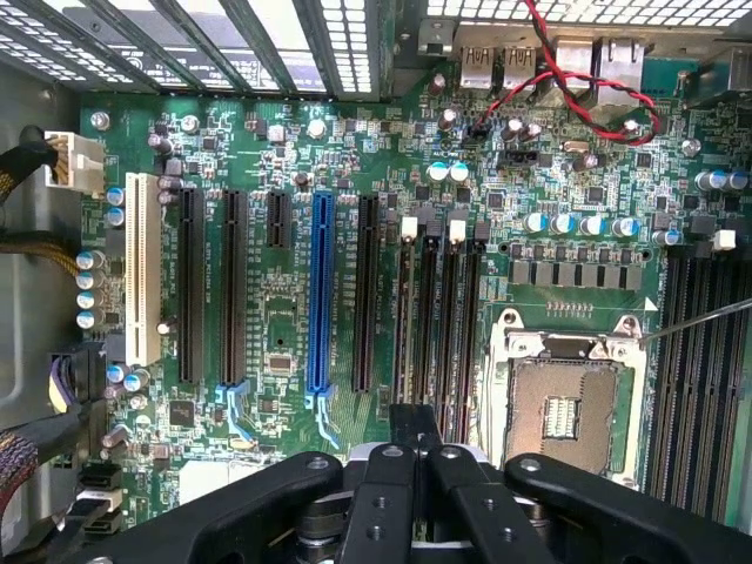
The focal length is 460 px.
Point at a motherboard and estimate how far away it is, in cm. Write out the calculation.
Position in the image: (314, 264)
Edges: (84, 310), (666, 267)
Size in pixels = √((666 - 84)² + (310 - 267)²) = 584 px
Physical size ≈ 27.5 cm
Depth = focal length × physical size / size in pixels = 460 × 27.5 / 584 = 21.7 cm
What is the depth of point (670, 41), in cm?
17.9
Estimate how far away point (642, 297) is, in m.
0.216
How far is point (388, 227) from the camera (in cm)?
21.5
